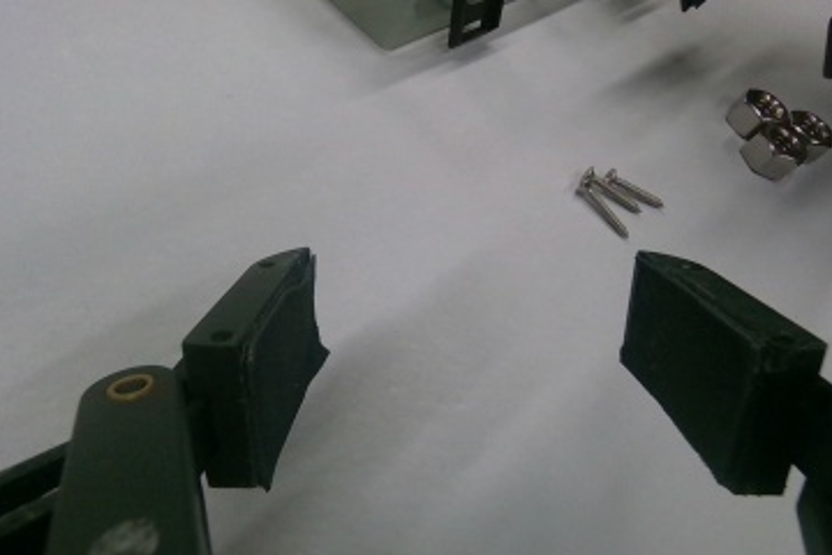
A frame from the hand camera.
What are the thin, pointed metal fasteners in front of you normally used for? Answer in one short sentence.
They are normally used to fasten pieces of material together.
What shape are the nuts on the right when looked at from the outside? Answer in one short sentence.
The nuts are hexagonal on the outside.
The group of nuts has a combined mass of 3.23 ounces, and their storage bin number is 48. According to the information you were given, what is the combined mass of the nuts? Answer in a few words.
3.23 ounces
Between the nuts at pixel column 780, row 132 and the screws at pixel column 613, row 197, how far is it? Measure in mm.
approx. 91 mm
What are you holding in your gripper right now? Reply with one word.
Nothing
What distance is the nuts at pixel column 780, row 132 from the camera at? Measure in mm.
approx. 209 mm
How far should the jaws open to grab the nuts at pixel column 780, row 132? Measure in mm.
approx. 22 mm
